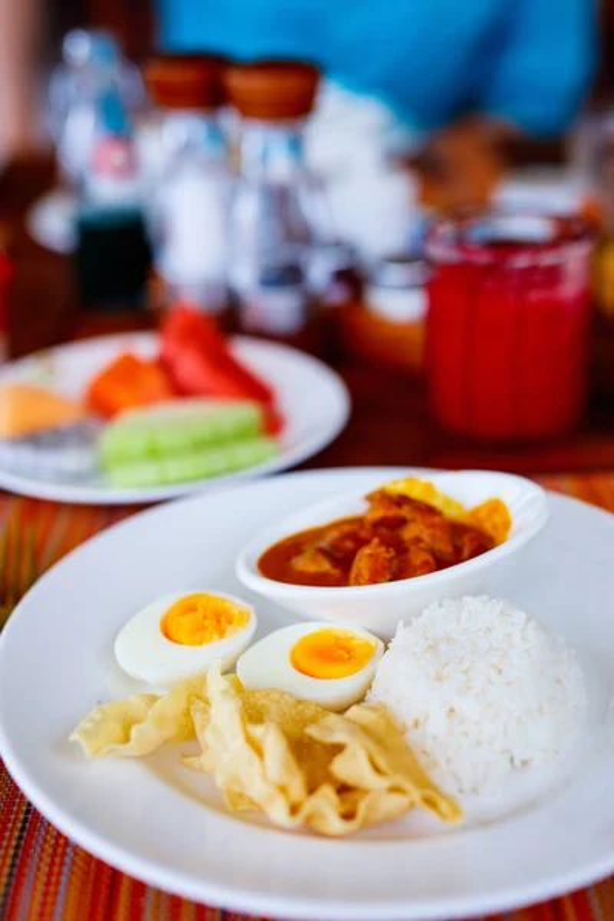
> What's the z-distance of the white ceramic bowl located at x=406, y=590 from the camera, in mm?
Approximately 585 millimetres.
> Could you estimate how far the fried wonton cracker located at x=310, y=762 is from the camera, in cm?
53.1 centimetres.
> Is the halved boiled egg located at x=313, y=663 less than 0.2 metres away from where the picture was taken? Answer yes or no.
no
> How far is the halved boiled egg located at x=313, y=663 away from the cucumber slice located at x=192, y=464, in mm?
Estimated: 173 millimetres.
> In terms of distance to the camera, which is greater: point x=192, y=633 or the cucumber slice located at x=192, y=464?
The more distant is the cucumber slice located at x=192, y=464.
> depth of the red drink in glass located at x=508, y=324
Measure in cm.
It's roughly 74.5 centimetres from the lens.
